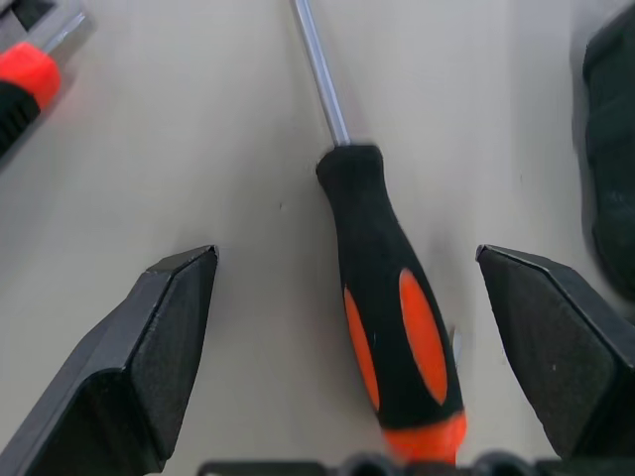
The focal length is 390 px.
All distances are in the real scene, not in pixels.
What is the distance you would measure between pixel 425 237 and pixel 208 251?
0.208 ft

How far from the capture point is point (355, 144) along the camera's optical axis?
108 mm

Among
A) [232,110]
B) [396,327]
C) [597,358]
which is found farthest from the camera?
[232,110]

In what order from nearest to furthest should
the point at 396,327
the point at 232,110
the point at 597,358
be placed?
the point at 597,358 → the point at 396,327 → the point at 232,110

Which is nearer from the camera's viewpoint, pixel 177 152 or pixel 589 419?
pixel 589 419

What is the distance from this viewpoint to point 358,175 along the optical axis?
0.338ft

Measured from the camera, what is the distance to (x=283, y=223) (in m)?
0.11

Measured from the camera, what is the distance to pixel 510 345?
0.09m

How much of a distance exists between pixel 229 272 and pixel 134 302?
38mm

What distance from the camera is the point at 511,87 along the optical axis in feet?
0.47

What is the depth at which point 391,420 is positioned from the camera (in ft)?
0.30

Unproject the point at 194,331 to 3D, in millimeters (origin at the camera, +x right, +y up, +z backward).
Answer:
(-25, -19, -82)

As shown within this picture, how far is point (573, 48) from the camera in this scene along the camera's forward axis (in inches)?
6.15

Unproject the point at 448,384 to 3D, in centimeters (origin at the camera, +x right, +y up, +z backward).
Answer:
(3.1, -3.4, -9.2)

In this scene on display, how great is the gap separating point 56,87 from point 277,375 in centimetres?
9.5

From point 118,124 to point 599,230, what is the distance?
16.0 cm

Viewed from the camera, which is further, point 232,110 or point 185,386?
point 232,110

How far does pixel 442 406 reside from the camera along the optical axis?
0.09 meters

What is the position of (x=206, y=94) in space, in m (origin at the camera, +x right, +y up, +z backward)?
(-0.032, 0.042, -0.113)

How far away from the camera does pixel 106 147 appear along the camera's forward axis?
0.10m

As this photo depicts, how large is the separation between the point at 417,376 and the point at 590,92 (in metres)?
0.14

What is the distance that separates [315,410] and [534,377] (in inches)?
2.04
